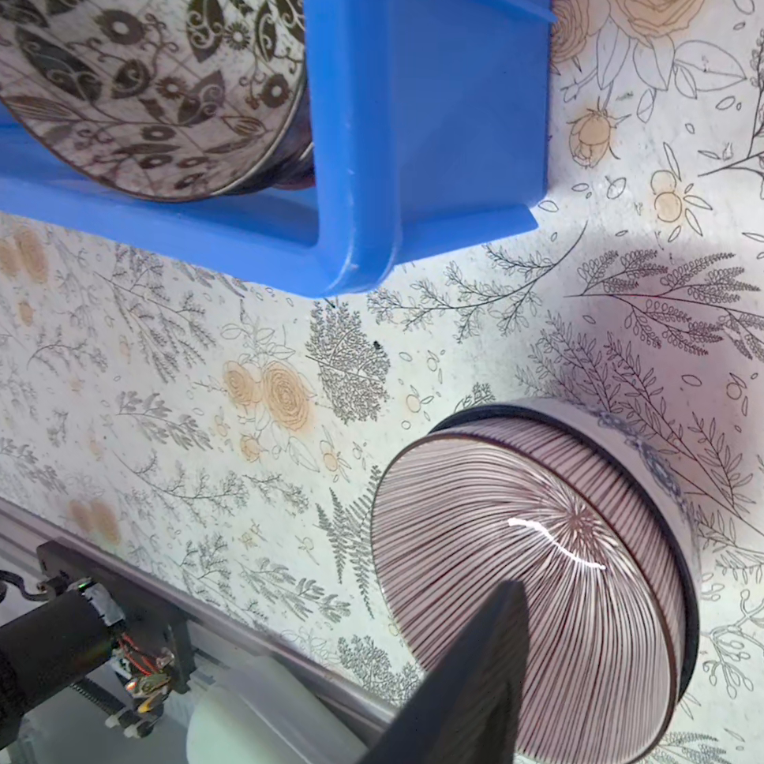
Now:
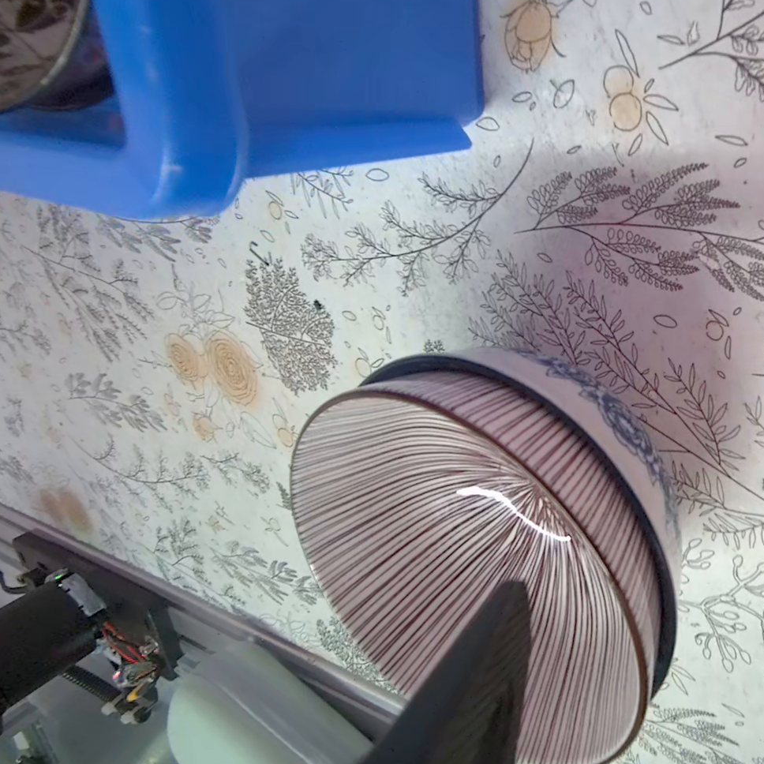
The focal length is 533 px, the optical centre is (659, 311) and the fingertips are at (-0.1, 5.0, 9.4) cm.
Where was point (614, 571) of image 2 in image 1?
[655, 595]
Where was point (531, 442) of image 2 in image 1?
[591, 483]
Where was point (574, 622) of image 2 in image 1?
[601, 641]
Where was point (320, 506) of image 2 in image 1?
[390, 528]
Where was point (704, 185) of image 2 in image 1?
[731, 270]
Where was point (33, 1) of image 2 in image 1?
[190, 100]
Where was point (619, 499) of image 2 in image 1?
[658, 535]
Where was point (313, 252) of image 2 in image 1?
[378, 299]
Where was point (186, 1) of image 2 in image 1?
[378, 149]
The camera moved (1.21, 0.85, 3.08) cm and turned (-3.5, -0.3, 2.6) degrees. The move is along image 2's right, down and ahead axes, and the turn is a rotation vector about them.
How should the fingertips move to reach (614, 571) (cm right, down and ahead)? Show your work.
Match in image 1: (655, 595)
Lens distortion: small
With the camera's turn undone = (655, 595) rotated by (3.5, 0.3, -2.6) degrees = (670, 554)
Shift in x = 670 - 614 = 56 px
Pixels from centre = 670 - 659 = 11 px
Depth = (focal length * move right - pixels from centre * move ahead) / shift = (533 * 1.21 - 11 * 3.08) / 56 = (644.93 - 33.88) / 56 = 611.05 / 56 = 10.9 cm
Right of the camera ≈ -0.9 cm
Down from the camera ≈ 5.0 cm
Offset = (right, down, depth) - fingertips = (-0.9, 5.0, 10.9) - (-0.1, 5.0, 9.4) = (-0.8, 0.0, 1.5) cm
Would the fingertips close on that exact spot? maybe
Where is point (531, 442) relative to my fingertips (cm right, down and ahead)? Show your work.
Match in image 1: (591, 483)
Lens distortion: small
With the camera's turn undone = (591, 483) rotated by (3.5, 0.3, -2.6) degrees = (602, 450)
Shift in x = 602 - 531 = 71 px
Pixels from centre = 602 - 659 = -57 px
Depth = (focal length * move right - pixels from centre * move ahead) / shift = (533 * 1.21 - (-57) * 3.08) / 71 = (644.93 - (-175.56)) / 71 = 820.49 / 71 = 11.6 cm
Right of the camera ≈ -2.8 cm
Down from the camera ≈ 2.7 cm
Offset = (right, down, depth) - fingertips = (-2.8, 2.7, 11.6) - (-0.1, 5.0, 9.4) = (-2.7, -2.3, 2.2) cm
Would the fingertips close on that exact spot? no
